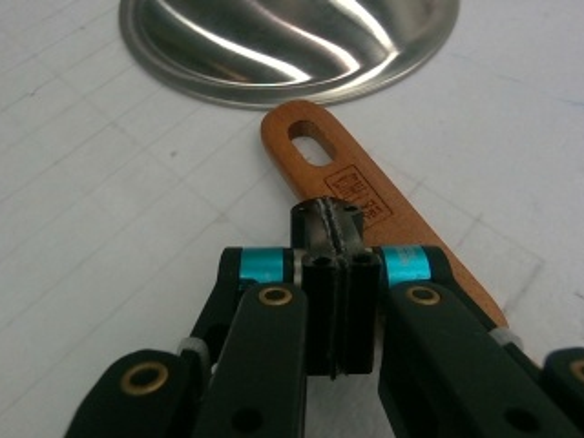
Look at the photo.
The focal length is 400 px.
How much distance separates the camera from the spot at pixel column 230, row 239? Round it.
About 5 inches from the camera.
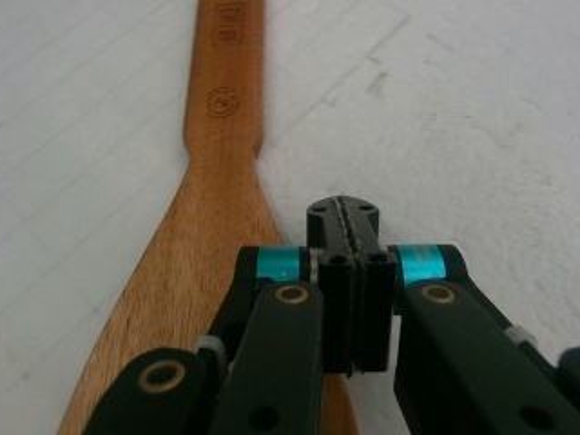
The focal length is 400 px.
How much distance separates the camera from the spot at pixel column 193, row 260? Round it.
About 4 inches from the camera.
